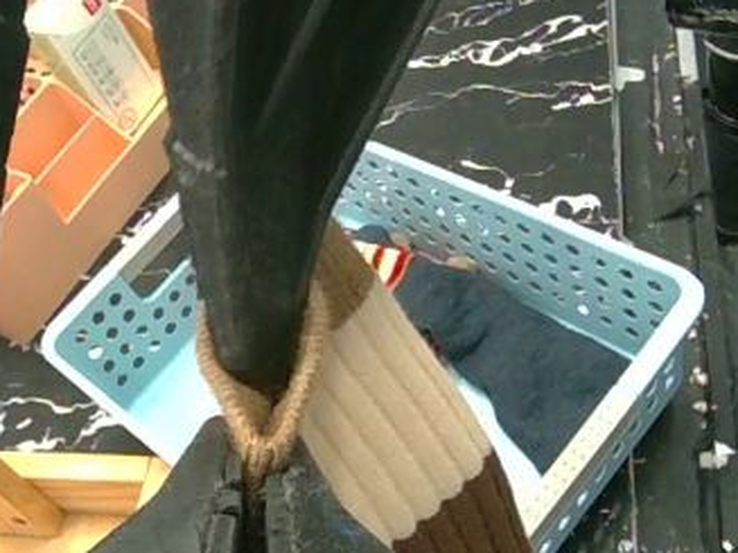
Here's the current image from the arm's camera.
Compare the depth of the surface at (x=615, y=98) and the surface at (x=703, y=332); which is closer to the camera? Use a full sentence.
Comparing the surface at (x=615, y=98) and the surface at (x=703, y=332), the smaller distance from the camera belongs to the surface at (x=703, y=332).
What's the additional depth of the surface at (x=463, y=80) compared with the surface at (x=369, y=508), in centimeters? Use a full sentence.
Relative to the camera, the surface at (x=463, y=80) is deeper than the surface at (x=369, y=508) by 52.2 centimeters.
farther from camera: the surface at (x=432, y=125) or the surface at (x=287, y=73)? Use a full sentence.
Of the pair the surface at (x=432, y=125) and the surface at (x=287, y=73), the one farther out is the surface at (x=432, y=125).
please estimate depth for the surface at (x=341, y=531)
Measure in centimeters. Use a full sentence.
In this image, the depth of the surface at (x=341, y=531) is roughly 9.6 centimeters.
